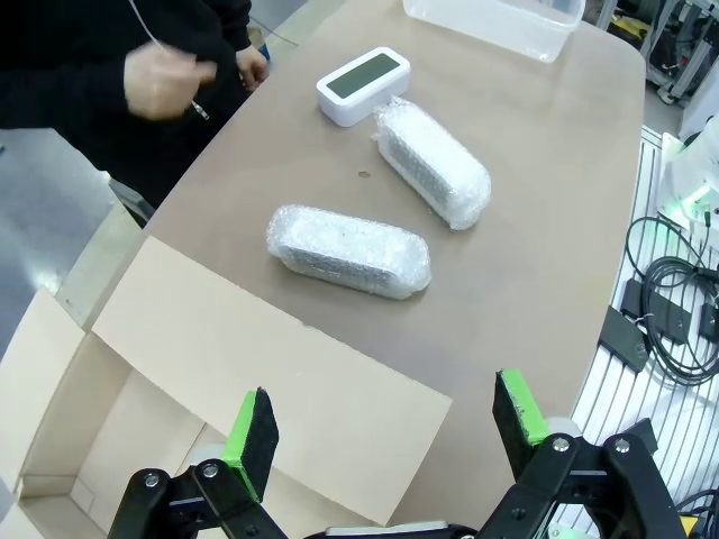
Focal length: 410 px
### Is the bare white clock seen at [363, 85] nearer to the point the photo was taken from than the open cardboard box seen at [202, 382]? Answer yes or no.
no

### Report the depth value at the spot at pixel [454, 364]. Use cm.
The camera is 43.2 centimeters from the spot at pixel [454, 364].

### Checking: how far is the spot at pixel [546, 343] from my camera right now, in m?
Maybe 0.432 meters.

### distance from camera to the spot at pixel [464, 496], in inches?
That's 15.0 inches.

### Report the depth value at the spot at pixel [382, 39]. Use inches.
Roughly 24.6 inches.

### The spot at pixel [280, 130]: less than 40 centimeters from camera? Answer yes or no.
no

